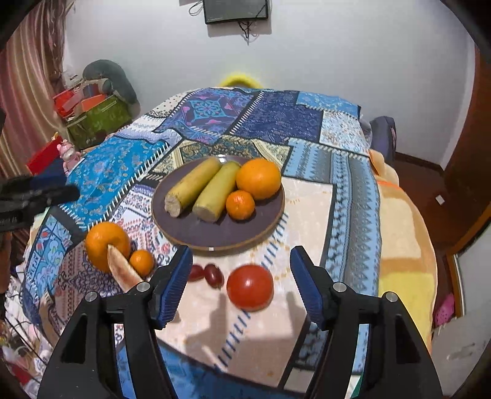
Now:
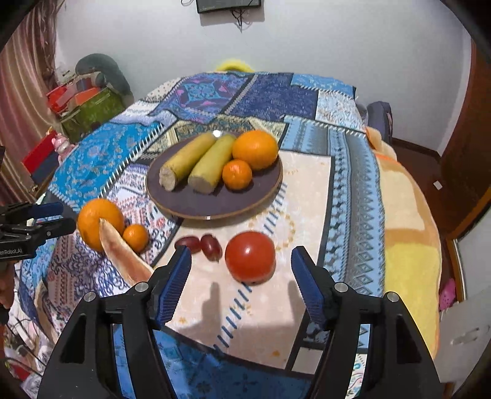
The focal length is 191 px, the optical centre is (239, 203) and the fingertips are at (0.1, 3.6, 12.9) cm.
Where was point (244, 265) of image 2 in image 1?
[244, 296]
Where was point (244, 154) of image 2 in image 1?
[248, 185]
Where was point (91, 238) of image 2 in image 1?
[99, 260]
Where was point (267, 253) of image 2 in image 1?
[265, 285]
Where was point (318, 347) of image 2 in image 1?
[309, 368]
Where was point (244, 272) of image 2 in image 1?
[244, 302]
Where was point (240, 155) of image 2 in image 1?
[244, 186]
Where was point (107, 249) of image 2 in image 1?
[115, 273]
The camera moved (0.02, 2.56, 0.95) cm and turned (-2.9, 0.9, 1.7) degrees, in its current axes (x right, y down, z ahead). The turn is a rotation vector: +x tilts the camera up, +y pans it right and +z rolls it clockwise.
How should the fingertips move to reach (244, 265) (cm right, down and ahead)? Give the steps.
Same point in image 1: (244, 296)
Lens distortion: too large to triangulate
Estimated depth ≈ 15.8 cm
Right of the camera ≈ 0.4 cm
Down from the camera ≈ 5.3 cm
Offset = (right, down, depth) − fingertips = (0.4, 5.3, 15.8) − (0.1, 3.6, 12.9) = (0.3, 1.7, 2.9) cm
Between the fingers? no
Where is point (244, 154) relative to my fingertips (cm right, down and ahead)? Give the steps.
Same point in image 1: (248, 185)
Lens distortion: small
Corrected for the turn = (248, 185) rotated by (2.9, -0.9, -1.7) degrees = (244, 175)
Disparity in y = 175 − 154 = 21 px
Pixels from centre = 175 − 203 = -28 px
Depth = (focal length × move down − pixels from centre × move ahead) ÷ disparity = (191 × 2.56 − (-28) × 0.95) ÷ 21 = (488.96 − (-26.6)) ÷ 21 = 515.56 ÷ 21 = 24.6 cm
Right of the camera = (x − centre x) × depth ÷ focal length = (244 − 239) × 24.6 ÷ 191 = 0.6 cm
Down from the camera = (y − centre y) × depth ÷ focal length = (154 − 203) × 24.6 ÷ 191 = -6.3 cm
Offset = (right, down, depth) − fingertips = (0.6, -6.3, 24.6) − (0.1, 3.6, 12.9) = (0.5, -9.9, 11.7) cm
Between the fingers? no
